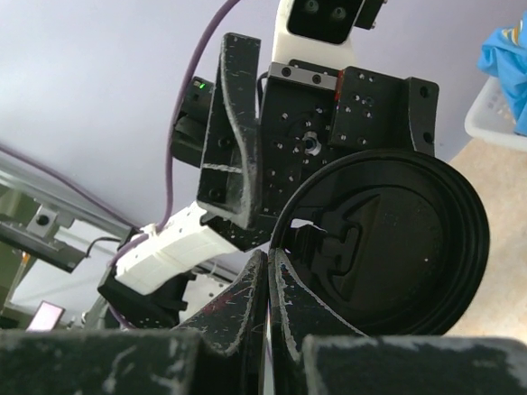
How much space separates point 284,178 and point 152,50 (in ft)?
1.693

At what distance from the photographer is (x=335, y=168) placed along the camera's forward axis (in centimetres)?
15.3

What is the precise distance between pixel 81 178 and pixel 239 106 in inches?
27.47

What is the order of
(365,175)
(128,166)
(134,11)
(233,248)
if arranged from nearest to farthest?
(365,175) < (233,248) < (134,11) < (128,166)

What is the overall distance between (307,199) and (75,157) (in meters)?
0.733

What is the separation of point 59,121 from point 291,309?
77.3 cm

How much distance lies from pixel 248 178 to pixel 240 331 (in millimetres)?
101

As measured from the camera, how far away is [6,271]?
4.309 m

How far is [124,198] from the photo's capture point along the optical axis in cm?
82.4

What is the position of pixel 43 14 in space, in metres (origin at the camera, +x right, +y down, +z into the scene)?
(-0.350, -0.293, 0.636)

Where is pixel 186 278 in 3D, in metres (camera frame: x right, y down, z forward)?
(-0.104, 0.110, 0.534)

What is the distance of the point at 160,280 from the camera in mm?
476

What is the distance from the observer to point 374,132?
0.810ft

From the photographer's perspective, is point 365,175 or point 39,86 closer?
point 365,175

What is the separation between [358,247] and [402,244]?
0.063 feet

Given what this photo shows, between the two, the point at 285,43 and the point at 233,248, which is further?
the point at 233,248

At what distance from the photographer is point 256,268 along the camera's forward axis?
119 millimetres

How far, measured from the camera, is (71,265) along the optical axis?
0.728 m

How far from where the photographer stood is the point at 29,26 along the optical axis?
2.124ft

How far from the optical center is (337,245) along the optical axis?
6.46 inches

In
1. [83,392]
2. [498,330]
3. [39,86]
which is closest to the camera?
[83,392]

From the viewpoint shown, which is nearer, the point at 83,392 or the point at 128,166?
the point at 83,392

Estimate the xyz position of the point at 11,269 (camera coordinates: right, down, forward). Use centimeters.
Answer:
(-274.0, 78.2, 432.0)
